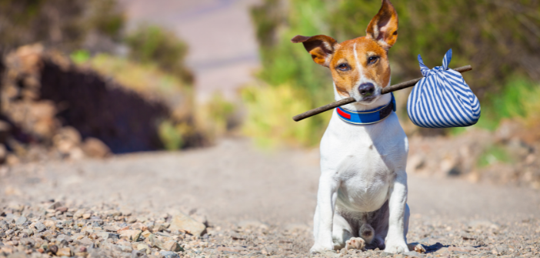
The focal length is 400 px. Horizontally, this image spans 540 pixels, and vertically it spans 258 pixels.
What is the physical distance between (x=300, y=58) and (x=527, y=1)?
6167 mm

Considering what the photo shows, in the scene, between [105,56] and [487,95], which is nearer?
[487,95]

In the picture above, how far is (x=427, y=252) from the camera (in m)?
2.74

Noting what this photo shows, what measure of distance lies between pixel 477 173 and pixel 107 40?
24164 mm

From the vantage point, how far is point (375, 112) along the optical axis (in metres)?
2.51

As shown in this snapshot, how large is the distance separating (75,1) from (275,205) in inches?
918

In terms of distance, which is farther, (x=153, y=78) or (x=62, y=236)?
(x=153, y=78)

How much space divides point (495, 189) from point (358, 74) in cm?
495

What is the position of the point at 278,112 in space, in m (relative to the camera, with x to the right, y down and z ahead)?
(0.29, -0.52, 12.84)

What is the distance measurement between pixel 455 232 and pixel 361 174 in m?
1.70

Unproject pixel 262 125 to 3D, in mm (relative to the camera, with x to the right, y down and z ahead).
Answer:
(-244, -128, 13211)

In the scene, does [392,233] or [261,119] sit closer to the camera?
[392,233]

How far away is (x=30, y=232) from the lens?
2.50 metres

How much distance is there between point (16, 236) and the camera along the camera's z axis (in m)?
2.44

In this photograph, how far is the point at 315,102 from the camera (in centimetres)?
1166

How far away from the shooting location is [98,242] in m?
2.47

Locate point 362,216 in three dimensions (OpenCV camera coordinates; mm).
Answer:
(681, 645, 2910)

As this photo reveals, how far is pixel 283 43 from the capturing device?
1445 cm

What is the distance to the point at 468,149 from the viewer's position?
7293mm

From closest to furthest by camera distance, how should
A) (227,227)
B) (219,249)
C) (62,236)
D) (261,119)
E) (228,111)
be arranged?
(62,236)
(219,249)
(227,227)
(261,119)
(228,111)

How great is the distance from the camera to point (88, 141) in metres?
10.1

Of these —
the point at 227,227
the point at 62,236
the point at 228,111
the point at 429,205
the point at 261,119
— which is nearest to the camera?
the point at 62,236

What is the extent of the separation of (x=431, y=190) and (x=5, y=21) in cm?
1872
